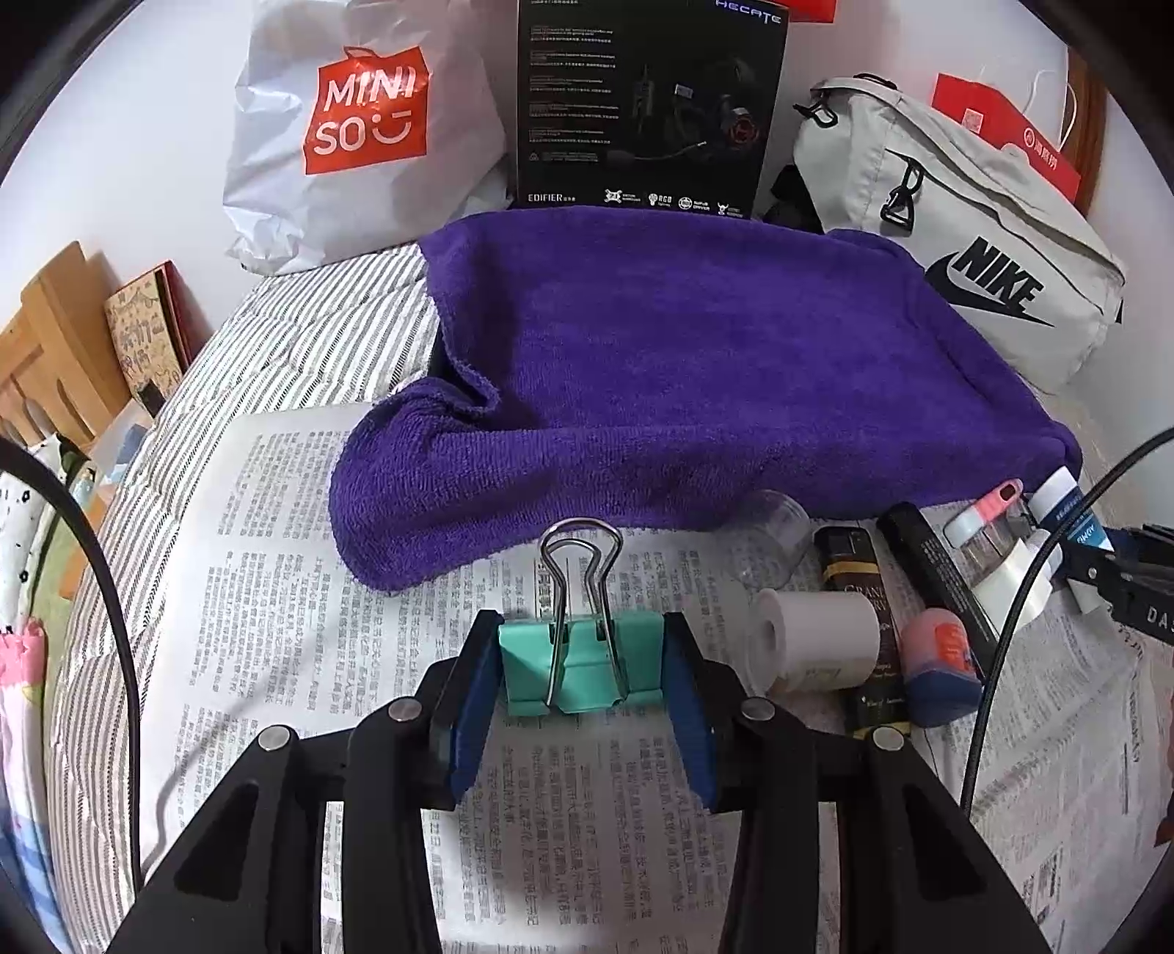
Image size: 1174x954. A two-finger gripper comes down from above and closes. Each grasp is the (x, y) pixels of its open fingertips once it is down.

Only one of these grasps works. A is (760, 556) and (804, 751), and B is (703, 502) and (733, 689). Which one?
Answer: A

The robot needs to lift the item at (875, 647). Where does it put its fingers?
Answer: [[788, 563], [805, 753]]

